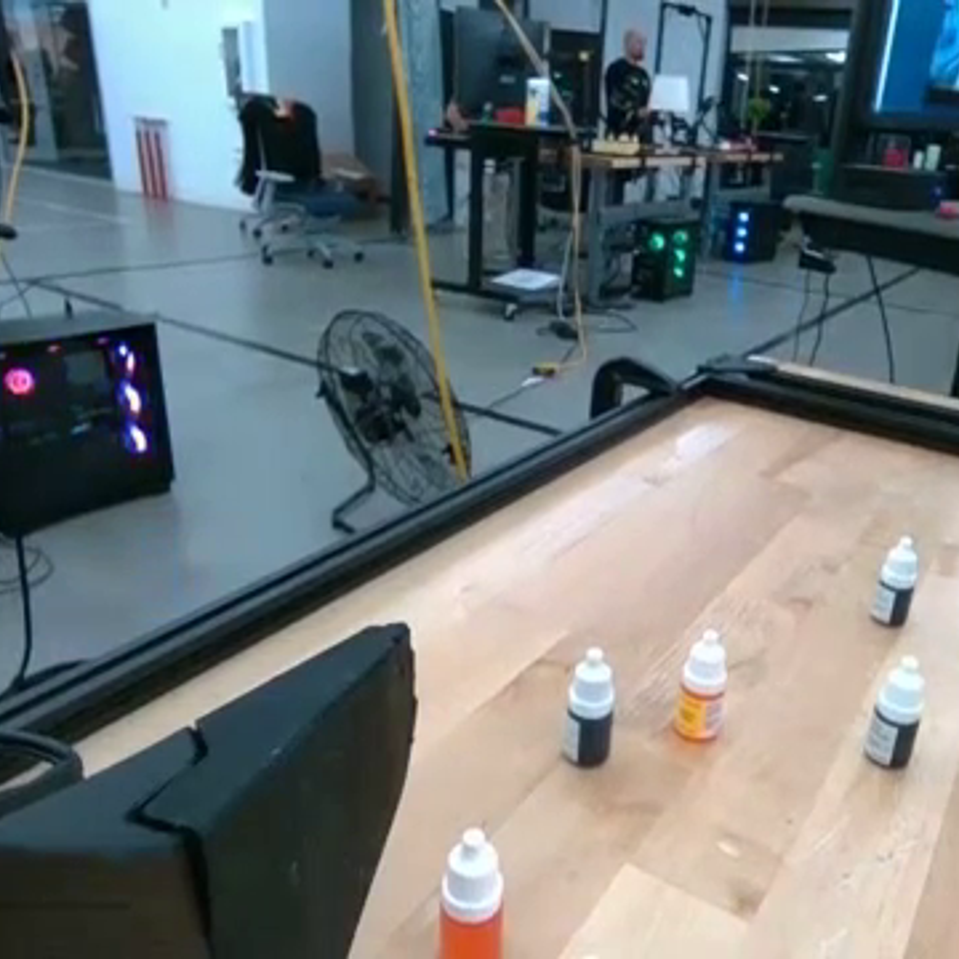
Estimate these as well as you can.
Operator: Moving sideways, through which edge could the tiny white-capped bottle at pixel (899, 709) leave the frame after the shorter trip: left or right?
Robot: Right.
Operator: If the photo were a map with north at the top, would the tiny white-topped bottle at pixel (899, 576) be north of the orange bottle at pixel (472, 891)?
Robot: Yes.
Operator: From the camera's view, if the gripper moved a little rightward, would the space between it and the tiny white-topped bottle at pixel (899, 576) get smaller or larger?
Robot: Smaller.
Operator: If the gripper moved sideways into the tiny white-capped bottle at pixel (899, 709), which side of the gripper, left or right, would lead into the contact, as the camera sees it?
Robot: Right.
Operator: Starting at the orange bottle at pixel (472, 891) in the picture, which horizontal direction leads away from the tiny white-topped bottle at pixel (899, 576), right or left?
Robot: Left.
